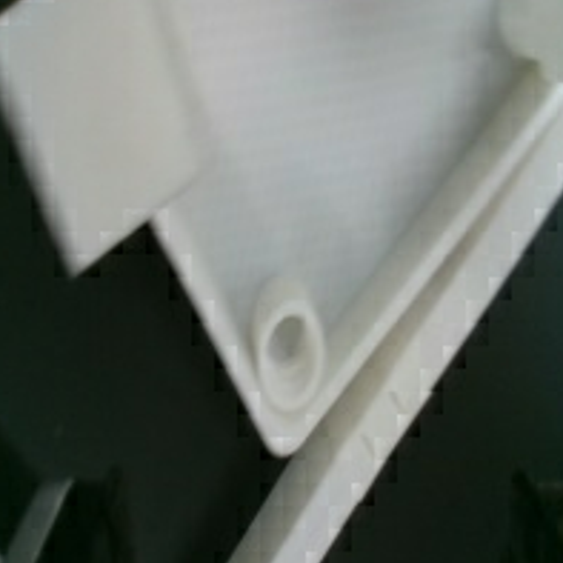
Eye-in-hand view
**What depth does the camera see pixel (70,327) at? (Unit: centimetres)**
~22.6 cm

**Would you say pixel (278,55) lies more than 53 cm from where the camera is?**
No

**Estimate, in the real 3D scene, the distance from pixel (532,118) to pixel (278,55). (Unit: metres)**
~0.126 m

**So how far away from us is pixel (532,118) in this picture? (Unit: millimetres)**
~220 mm

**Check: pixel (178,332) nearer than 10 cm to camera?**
No

